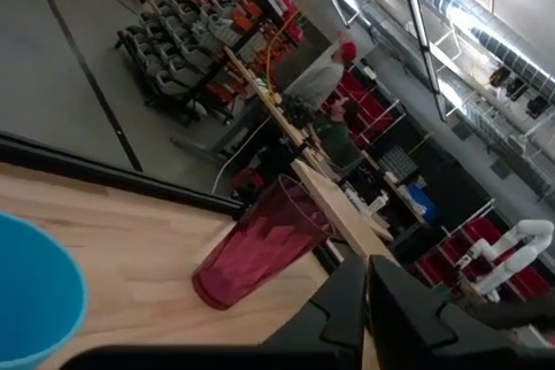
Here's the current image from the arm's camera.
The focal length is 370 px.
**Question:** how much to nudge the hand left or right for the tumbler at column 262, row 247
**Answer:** Left by 8.8 centimetres

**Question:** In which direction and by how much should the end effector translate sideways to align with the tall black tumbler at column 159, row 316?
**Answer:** Not visible

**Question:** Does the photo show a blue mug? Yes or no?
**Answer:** Yes

